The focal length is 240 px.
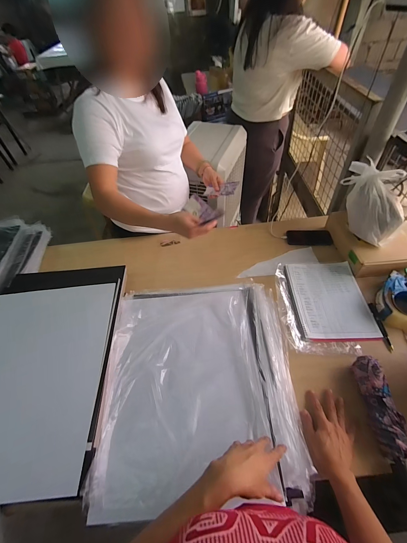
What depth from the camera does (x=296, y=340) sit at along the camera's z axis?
709mm

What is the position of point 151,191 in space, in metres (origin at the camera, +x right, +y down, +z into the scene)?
(-0.204, -0.312, 0.957)

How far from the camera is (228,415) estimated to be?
0.583 meters

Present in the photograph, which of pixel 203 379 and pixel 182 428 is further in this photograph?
pixel 203 379

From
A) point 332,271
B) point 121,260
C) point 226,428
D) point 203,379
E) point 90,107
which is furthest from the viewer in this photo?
point 121,260

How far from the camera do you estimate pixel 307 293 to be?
81.8 cm

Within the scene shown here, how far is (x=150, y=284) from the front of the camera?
34.60 inches

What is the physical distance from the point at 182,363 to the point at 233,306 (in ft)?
0.743

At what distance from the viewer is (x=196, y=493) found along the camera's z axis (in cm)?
35.4

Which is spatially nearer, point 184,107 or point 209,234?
point 209,234

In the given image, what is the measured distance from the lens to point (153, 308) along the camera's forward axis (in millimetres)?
776

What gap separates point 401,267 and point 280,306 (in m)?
0.434

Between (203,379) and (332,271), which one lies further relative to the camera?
(332,271)

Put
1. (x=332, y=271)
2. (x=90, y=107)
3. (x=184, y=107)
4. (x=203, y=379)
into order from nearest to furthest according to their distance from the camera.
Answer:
(x=203, y=379), (x=90, y=107), (x=332, y=271), (x=184, y=107)

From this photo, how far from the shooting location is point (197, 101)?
209.5cm

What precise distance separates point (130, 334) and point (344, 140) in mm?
1254

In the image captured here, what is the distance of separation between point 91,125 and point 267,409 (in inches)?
36.72

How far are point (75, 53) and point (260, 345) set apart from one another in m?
0.941

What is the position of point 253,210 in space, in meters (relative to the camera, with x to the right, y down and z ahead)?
(0.421, -0.518, 2.078)

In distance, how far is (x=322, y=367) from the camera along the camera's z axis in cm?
66.4

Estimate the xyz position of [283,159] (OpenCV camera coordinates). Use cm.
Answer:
(69.5, -97.2, 211.6)

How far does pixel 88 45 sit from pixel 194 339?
0.872 m

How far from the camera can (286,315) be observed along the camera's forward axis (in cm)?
75.1
